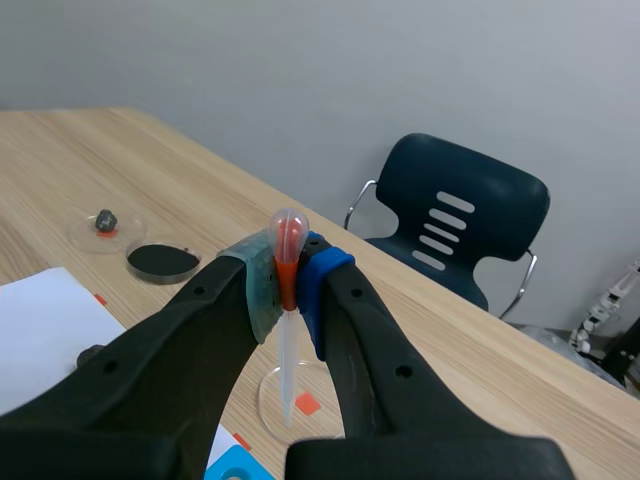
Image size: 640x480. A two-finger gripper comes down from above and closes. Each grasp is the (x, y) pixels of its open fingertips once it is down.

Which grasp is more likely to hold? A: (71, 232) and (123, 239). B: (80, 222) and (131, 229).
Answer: B

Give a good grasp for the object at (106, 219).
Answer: [[86, 226], [125, 225]]

